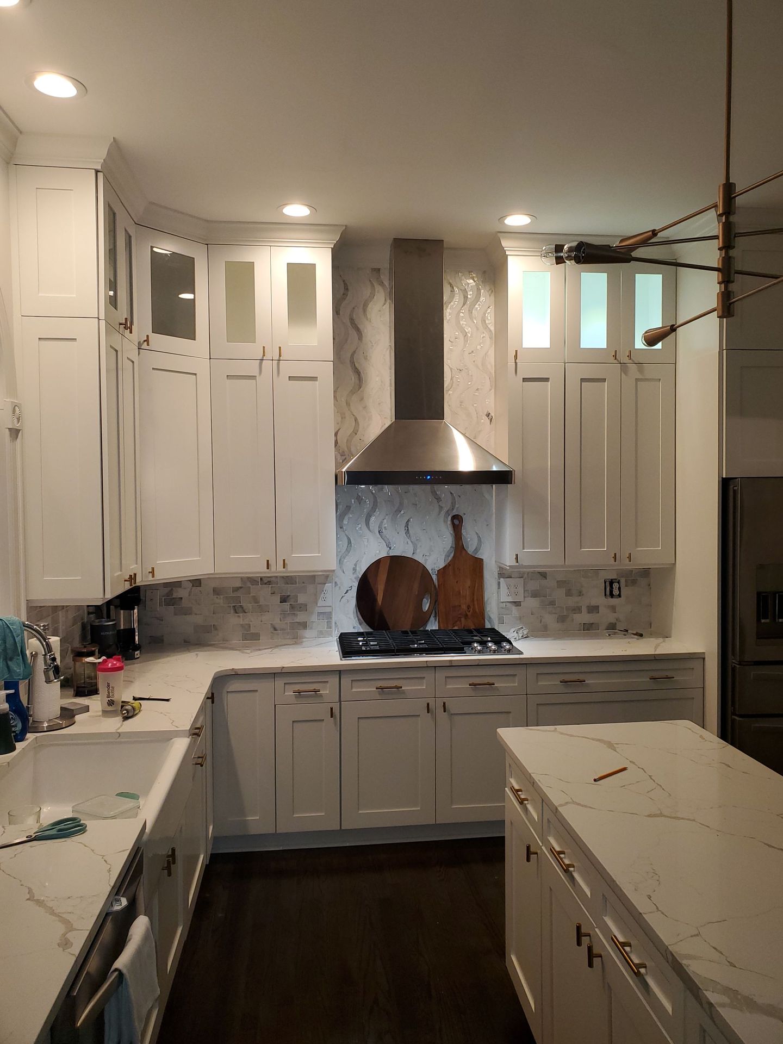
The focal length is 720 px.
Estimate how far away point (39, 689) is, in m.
2.36
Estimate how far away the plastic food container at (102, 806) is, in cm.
183.9
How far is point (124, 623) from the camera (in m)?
3.40
